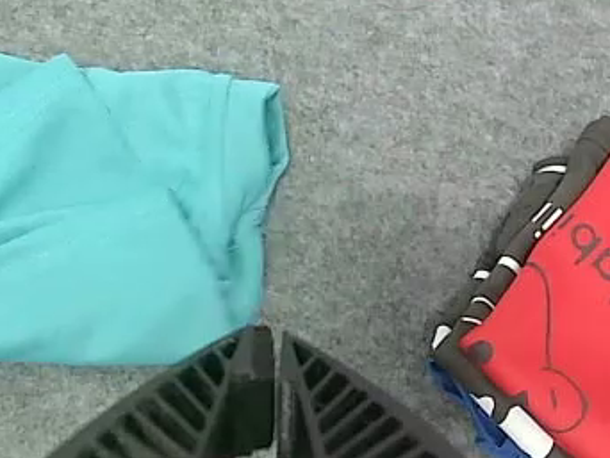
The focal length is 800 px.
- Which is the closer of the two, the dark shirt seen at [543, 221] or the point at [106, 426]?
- The point at [106, 426] is closer to the camera.
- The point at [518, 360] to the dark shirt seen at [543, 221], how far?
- Just about 0.071 meters.
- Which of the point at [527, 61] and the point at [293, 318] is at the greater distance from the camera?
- My answer is the point at [527, 61].
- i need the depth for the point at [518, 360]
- 0.311 meters, roughly.
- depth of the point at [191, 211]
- Close to 0.341 meters.
